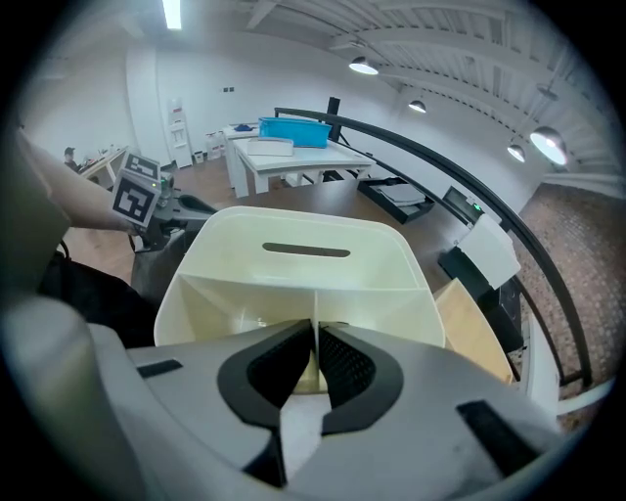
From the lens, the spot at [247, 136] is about 103.5 centimeters away.
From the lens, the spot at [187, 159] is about 240.9 centimeters away.
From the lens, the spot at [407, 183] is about 57.8 centimeters away.
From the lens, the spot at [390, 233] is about 17.1 centimeters away.
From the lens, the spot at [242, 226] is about 17.3 centimeters away.
